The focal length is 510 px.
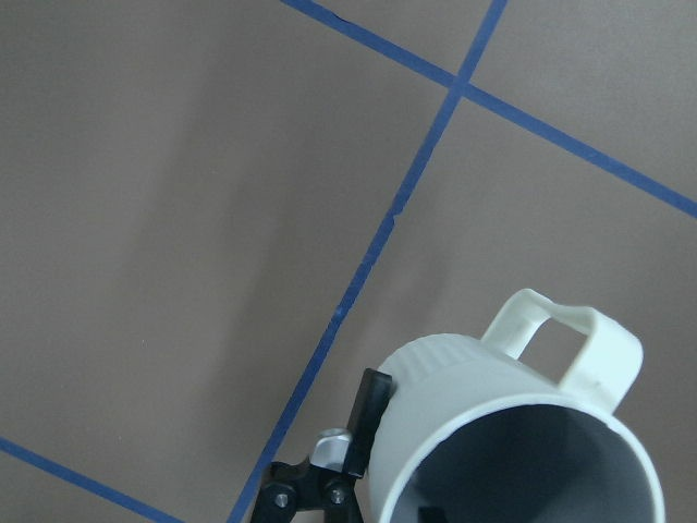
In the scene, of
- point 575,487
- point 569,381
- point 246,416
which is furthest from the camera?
point 246,416

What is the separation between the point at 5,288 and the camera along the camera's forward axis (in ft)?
1.24

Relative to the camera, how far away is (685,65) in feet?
1.18

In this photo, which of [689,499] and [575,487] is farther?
[689,499]

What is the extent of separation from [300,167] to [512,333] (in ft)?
0.68

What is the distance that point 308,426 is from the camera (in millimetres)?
390

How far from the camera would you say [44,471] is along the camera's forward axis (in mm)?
394

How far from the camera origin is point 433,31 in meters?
0.36

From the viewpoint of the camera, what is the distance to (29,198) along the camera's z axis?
369mm

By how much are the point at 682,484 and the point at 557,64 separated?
0.34 meters

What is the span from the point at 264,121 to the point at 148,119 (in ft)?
0.27

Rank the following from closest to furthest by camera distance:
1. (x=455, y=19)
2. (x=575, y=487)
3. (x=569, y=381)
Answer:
(x=569, y=381), (x=575, y=487), (x=455, y=19)

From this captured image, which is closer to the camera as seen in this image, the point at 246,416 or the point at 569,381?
the point at 569,381

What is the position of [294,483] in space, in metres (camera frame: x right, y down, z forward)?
(-0.019, 0.077, 0.178)

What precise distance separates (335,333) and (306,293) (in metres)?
0.04

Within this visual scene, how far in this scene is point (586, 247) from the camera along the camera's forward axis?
0.38 m

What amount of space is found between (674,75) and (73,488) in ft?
1.79

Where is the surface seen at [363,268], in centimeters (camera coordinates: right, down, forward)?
(1.1, 0.3, 37.6)

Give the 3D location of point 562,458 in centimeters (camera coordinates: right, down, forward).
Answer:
(8.2, 7.4, 19.4)

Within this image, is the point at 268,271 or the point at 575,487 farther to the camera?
the point at 268,271

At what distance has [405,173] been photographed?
368 mm

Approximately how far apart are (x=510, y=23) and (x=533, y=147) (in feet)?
0.29

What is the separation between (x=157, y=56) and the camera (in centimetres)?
35.8
